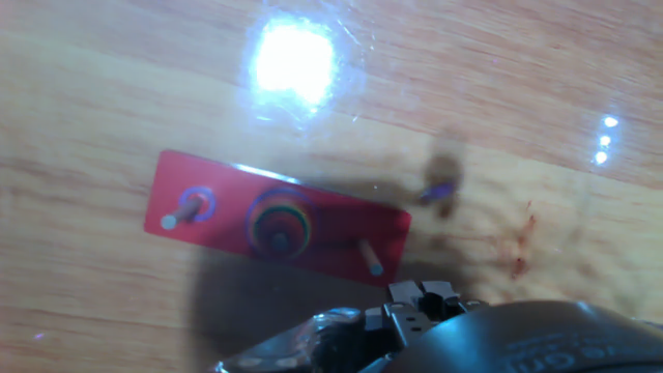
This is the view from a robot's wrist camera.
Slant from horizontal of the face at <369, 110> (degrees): 0
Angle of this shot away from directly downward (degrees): 9
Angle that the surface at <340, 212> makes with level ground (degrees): 1
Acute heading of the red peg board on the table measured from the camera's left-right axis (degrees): 15
